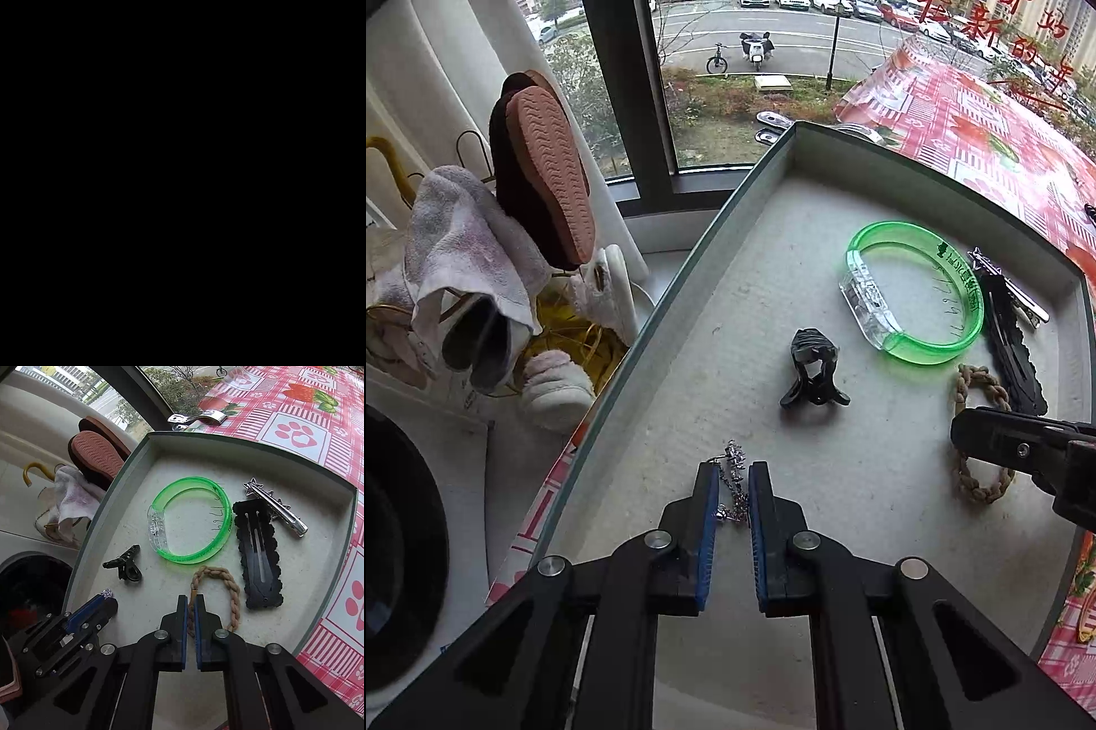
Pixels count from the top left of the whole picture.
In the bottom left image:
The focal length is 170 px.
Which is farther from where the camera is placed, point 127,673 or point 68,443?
point 68,443

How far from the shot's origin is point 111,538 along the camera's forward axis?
194mm

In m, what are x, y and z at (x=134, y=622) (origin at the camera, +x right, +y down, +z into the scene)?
(-0.048, 0.073, 0.154)

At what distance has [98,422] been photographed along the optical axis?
0.353 meters

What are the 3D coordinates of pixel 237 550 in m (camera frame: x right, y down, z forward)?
(0.042, 0.001, 0.127)

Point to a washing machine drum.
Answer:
(28, 590)

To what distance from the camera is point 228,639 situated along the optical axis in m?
0.071

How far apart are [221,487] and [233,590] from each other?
0.290 ft

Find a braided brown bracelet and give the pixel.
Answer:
(229,584)

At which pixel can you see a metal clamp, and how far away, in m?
(199, 417), 0.183 m

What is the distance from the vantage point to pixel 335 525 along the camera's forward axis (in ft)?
0.309

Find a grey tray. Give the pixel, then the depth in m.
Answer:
[143, 447], 0.169 m

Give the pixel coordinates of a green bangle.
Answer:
(193, 518)

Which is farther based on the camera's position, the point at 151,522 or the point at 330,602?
the point at 151,522

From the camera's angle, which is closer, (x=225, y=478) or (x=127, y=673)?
(x=127, y=673)

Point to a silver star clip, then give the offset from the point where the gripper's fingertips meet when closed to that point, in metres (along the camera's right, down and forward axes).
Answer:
(274, 508), offset (0.063, -0.073, -0.013)

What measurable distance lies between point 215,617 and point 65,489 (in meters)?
0.476

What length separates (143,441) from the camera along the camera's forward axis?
16.5cm

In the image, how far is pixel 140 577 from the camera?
15.6 cm

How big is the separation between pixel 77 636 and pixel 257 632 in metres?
0.141

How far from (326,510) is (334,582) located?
0.064m

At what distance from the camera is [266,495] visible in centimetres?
11.8

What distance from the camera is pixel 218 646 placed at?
7.0cm
